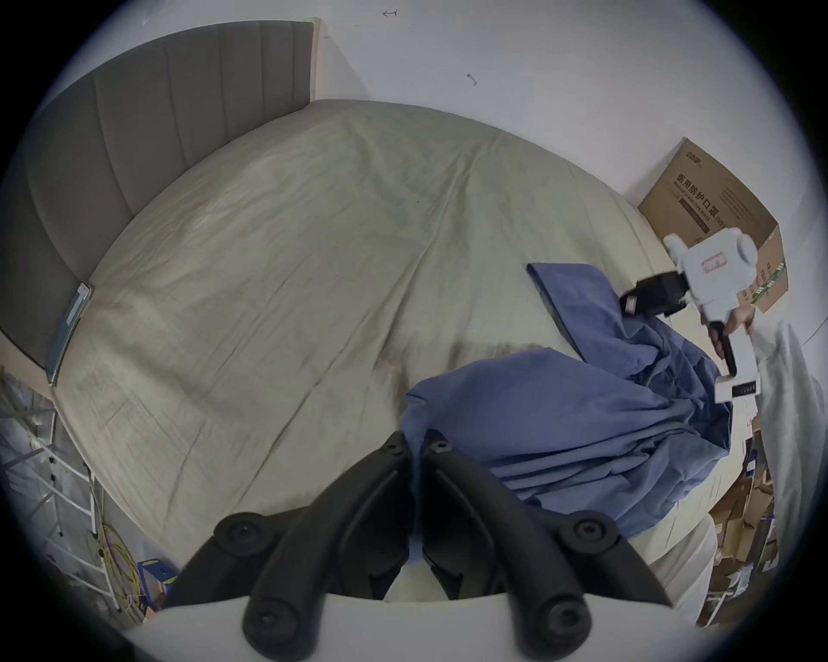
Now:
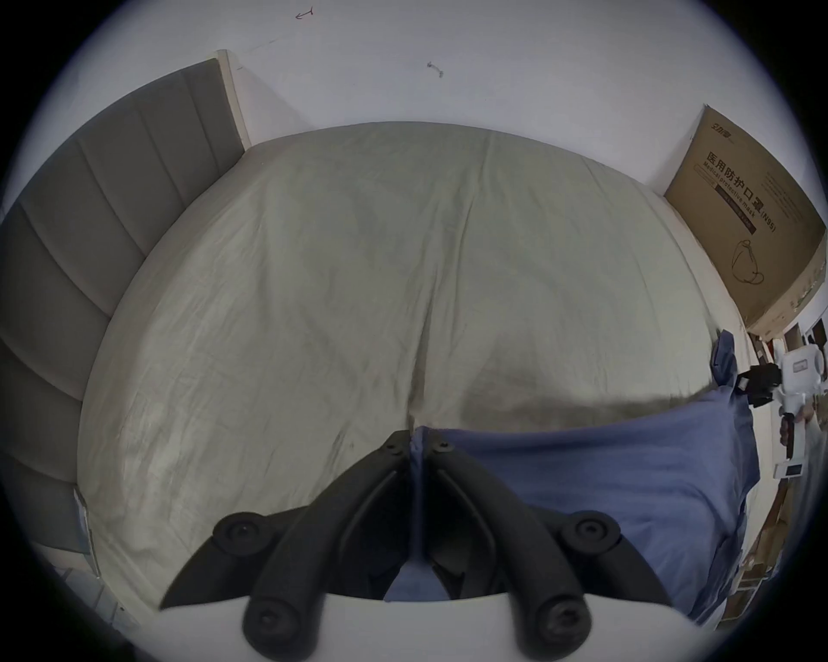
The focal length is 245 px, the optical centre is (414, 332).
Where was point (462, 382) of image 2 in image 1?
[475, 199]
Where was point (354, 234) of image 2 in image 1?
[417, 148]
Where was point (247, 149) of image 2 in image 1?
[312, 101]
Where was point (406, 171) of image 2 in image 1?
[444, 134]
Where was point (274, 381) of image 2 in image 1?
[375, 179]
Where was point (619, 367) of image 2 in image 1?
[563, 230]
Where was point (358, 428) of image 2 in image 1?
[424, 198]
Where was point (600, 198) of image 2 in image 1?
[570, 180]
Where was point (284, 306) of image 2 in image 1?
[380, 160]
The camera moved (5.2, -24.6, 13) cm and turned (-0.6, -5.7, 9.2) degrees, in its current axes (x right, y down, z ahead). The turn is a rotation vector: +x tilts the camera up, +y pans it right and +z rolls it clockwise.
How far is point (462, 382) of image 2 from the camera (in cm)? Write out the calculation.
In image 1: (475, 199)
Lens distortion: too large to triangulate
Depth: about 17.4 cm
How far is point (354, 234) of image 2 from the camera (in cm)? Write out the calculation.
In image 1: (417, 148)
Lens distortion: too large to triangulate
Depth: about 25.0 cm
